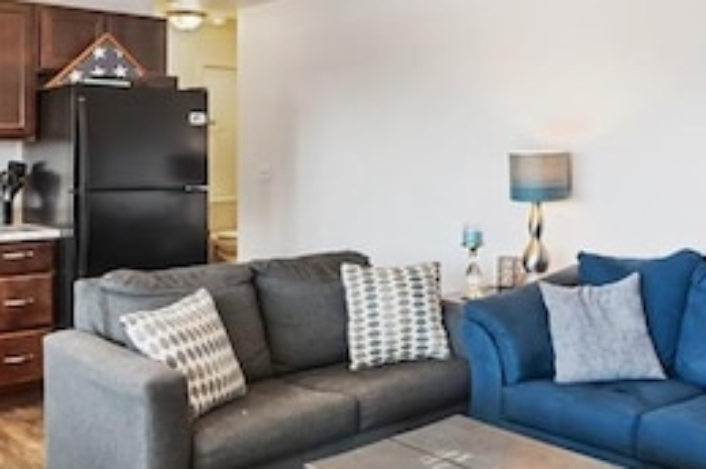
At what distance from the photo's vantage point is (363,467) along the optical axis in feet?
8.20

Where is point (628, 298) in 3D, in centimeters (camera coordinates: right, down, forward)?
(118, 27, 348)

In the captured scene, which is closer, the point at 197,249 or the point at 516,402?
the point at 516,402

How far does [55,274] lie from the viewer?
198 inches

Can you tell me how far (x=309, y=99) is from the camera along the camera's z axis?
6206 mm

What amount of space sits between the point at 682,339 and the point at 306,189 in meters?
3.46

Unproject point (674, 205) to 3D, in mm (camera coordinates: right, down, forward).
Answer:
(1551, -137, 3864)

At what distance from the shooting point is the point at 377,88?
556 cm

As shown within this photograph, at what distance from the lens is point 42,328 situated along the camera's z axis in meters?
5.00

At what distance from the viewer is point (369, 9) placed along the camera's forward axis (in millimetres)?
5597

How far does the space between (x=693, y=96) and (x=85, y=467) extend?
9.81 ft

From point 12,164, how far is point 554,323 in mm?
3573

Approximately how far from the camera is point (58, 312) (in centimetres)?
507

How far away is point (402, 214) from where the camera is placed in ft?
17.8

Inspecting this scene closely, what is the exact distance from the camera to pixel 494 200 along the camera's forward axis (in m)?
4.77

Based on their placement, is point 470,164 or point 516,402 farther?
point 470,164

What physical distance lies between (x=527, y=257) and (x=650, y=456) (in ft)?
5.29

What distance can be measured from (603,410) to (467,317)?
73 cm

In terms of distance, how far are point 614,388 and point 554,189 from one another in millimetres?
1234

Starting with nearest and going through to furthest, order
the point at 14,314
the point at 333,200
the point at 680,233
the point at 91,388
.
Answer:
the point at 91,388 < the point at 680,233 < the point at 14,314 < the point at 333,200

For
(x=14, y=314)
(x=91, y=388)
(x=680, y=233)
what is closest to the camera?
(x=91, y=388)

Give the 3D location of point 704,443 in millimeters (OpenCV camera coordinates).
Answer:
(1193, 704, 2745)
